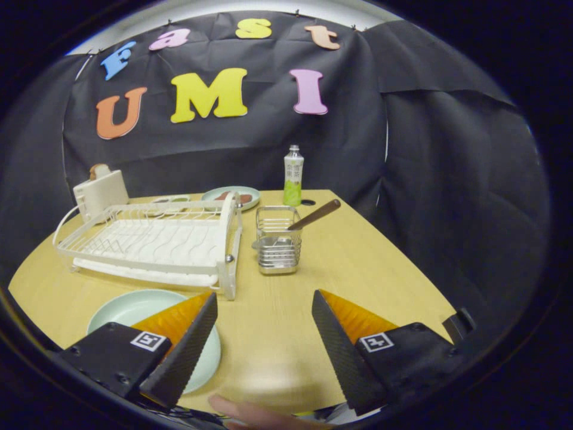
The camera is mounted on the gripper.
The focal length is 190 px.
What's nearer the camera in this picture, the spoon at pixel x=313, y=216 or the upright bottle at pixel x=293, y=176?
The spoon.
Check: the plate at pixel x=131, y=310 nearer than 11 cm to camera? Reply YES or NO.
NO.
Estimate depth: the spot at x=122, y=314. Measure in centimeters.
Approx. 16.9 cm.
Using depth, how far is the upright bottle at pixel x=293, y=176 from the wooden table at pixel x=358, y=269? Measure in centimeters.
Approx. 37.5 cm.
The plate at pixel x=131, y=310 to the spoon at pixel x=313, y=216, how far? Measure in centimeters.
Approx. 32.7 cm.
